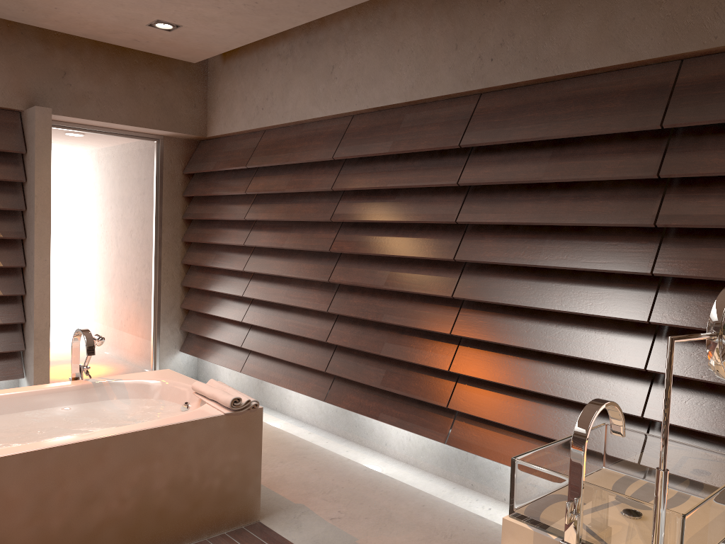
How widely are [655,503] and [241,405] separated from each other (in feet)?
6.07

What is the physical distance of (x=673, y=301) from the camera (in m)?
2.43

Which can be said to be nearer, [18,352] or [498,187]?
[498,187]

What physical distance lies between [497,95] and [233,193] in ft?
7.50

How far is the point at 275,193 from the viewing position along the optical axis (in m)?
4.48

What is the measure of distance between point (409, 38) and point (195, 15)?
4.21 feet

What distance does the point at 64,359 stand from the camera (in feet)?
15.7

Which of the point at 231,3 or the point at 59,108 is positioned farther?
the point at 59,108

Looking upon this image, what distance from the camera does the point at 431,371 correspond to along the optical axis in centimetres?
339

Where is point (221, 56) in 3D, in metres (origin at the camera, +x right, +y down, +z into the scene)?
(-1.11, -1.70, 4.95)

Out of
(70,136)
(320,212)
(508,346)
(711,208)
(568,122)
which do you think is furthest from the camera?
(70,136)

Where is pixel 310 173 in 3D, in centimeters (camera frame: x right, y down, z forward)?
(-34, -64, 411)

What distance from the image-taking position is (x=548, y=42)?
285 cm

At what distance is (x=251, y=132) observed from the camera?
480 cm

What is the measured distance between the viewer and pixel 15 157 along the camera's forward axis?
4.21 metres

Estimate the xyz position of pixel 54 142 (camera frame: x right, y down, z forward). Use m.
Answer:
(-2.27, -0.95, 4.63)

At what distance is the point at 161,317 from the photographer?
5.25m

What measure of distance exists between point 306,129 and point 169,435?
2454 mm

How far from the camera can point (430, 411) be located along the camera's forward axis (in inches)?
133

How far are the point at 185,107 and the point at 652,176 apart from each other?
372 cm

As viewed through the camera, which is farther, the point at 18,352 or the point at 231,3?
the point at 18,352

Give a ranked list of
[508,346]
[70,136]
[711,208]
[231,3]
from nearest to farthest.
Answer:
[711,208], [508,346], [231,3], [70,136]

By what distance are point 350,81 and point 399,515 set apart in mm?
2486
